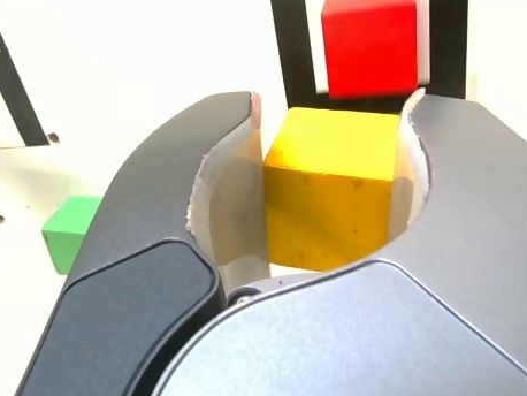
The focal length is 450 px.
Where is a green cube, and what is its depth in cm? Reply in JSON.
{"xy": [63, 230], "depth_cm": 29.2}
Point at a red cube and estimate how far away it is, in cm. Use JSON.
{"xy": [371, 31], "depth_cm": 18.9}
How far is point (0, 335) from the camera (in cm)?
43.3
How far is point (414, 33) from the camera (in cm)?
18.7
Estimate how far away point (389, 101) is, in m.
0.246
